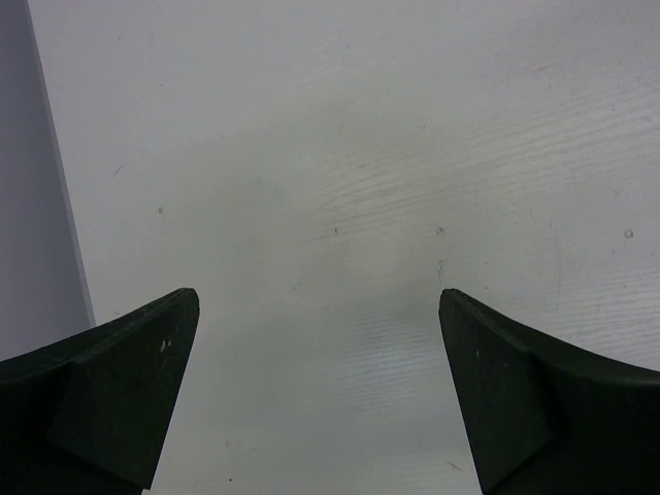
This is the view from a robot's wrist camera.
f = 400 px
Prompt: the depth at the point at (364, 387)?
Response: 24.4 cm.

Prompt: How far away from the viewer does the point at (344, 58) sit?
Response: 24.0 cm.

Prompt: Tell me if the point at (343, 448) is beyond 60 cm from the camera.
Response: No.

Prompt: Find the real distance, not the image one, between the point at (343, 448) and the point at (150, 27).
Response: 31.4 cm.

